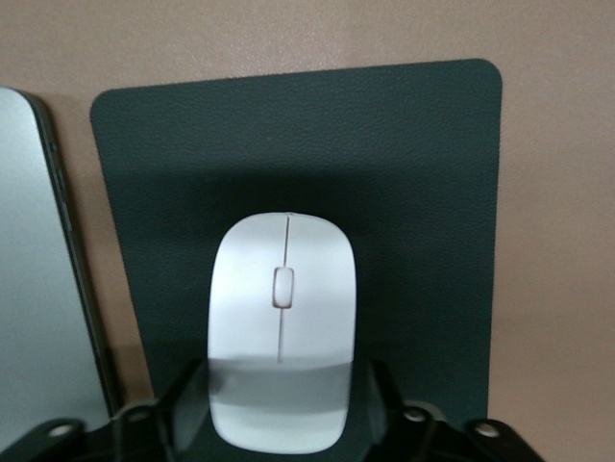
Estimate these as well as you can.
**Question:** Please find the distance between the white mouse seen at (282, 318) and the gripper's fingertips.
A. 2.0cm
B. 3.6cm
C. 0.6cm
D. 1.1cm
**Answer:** B.

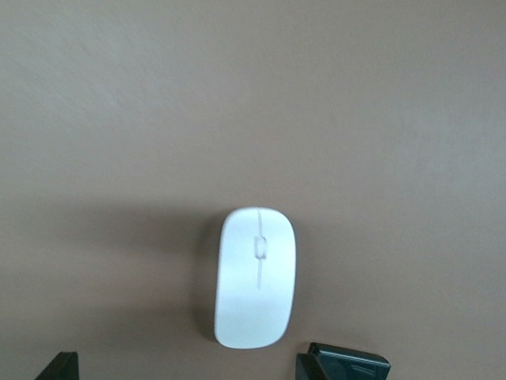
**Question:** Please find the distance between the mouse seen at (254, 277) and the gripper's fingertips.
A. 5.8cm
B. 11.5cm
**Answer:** B.

